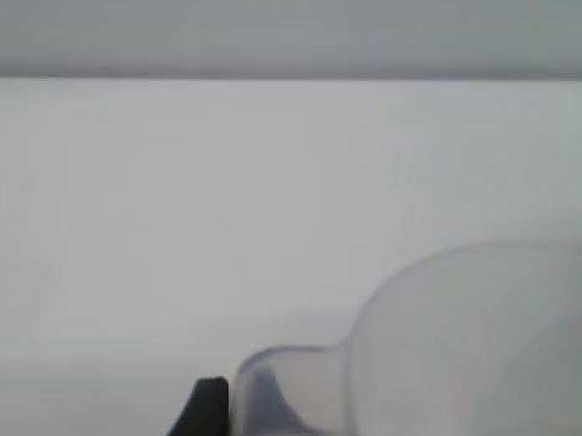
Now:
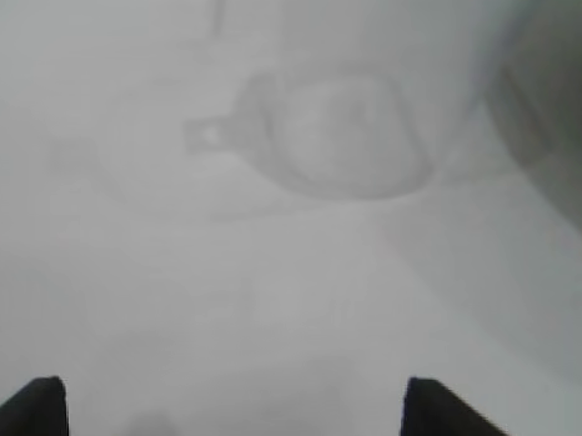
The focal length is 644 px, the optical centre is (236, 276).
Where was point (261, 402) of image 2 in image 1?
out of view
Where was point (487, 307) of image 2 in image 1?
out of view
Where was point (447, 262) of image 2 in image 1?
out of view
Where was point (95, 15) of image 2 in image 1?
[152, 369]
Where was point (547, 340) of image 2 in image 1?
out of view
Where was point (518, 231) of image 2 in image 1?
out of view
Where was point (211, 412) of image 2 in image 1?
out of view
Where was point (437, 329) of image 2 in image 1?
out of view
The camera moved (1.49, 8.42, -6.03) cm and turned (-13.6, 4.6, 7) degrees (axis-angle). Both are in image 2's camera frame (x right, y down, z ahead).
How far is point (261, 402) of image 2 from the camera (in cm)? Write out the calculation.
Same point in image 1: out of view, so can't triangulate
Estimated depth ≈ 16.0 cm
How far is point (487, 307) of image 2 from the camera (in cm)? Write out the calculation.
Same point in image 1: out of view, so can't triangulate
Estimated depth ≈ 18.0 cm
